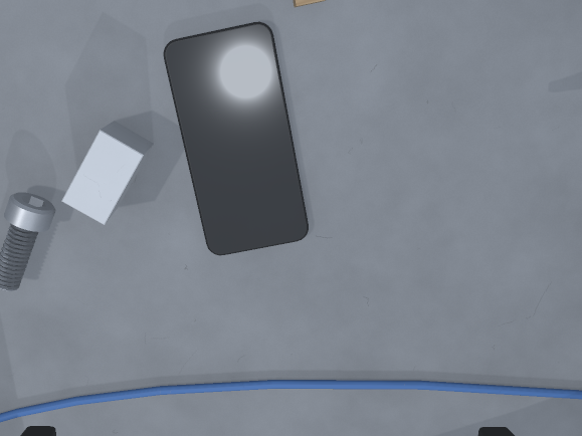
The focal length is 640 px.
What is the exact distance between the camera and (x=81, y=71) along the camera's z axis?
41.0cm

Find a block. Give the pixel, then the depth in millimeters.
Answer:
[107, 172], 385 millimeters

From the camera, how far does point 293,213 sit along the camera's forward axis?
43.8 cm

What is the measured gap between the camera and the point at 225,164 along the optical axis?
0.425 metres

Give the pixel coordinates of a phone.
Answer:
(237, 138)

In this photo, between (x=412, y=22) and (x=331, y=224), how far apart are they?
14.3 centimetres

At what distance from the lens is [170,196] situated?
437mm

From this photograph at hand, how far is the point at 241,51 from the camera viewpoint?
0.406m

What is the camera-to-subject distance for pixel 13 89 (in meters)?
0.410

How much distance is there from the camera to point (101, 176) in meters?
0.386

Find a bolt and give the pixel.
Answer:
[20, 237]

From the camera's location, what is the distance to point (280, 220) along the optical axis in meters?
0.439

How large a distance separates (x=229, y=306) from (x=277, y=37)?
0.192m

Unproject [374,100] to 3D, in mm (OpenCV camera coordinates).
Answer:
(55, -78, 428)

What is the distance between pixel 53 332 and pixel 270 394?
0.169 meters

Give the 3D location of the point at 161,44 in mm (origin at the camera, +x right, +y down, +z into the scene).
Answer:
(-85, -113, 409)
